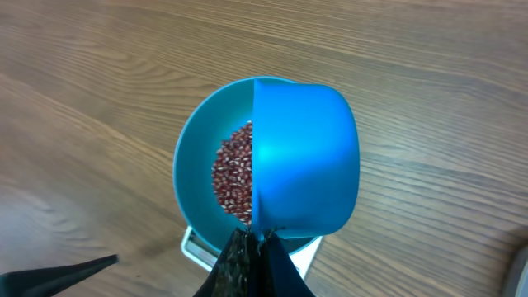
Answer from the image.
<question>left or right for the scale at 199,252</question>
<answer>left</answer>
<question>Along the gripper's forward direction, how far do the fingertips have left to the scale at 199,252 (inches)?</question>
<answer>6.9</answer>
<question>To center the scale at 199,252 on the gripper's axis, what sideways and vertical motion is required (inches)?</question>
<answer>left 3.1, down 7.3</answer>
